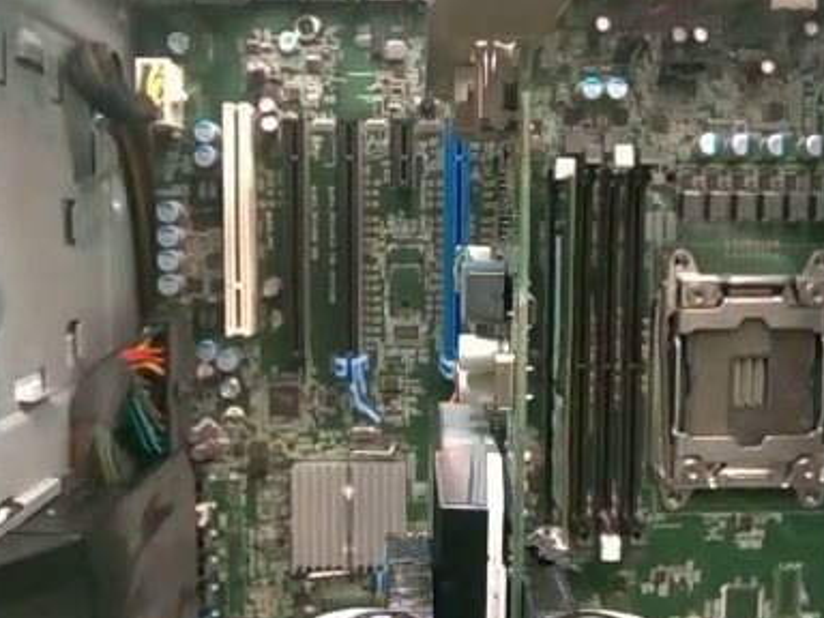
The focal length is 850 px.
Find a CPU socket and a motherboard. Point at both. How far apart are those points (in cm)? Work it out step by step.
CPU socket: at (747, 380), depth ≈ 33.2 cm
Motherboard: at (747, 198), depth ≈ 32.3 cm
Difference in the image plane ≈ 7.1 cm
Depth difference = 33.2 - 32.3 = 0.9 cm
Distance = sqrt(difference in the image plane^2 + depth difference^2) = sqrt(7.1^2 + 0.9^2) = 7.2 cm
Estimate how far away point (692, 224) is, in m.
0.328
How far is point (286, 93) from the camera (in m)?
0.321
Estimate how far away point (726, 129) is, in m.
0.325
